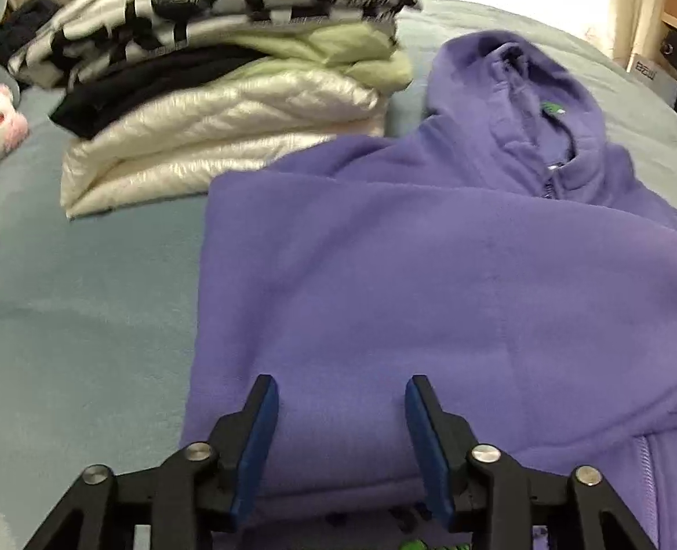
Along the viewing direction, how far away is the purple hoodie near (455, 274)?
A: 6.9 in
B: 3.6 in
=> A
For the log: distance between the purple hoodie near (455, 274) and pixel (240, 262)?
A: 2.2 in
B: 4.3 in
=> B
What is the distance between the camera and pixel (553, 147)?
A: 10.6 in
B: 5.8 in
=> A
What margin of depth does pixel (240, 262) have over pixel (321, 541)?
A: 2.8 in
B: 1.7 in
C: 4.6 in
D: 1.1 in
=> A
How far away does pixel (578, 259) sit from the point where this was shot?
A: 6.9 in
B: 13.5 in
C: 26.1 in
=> A
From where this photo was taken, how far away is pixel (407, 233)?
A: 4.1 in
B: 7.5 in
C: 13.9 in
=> B
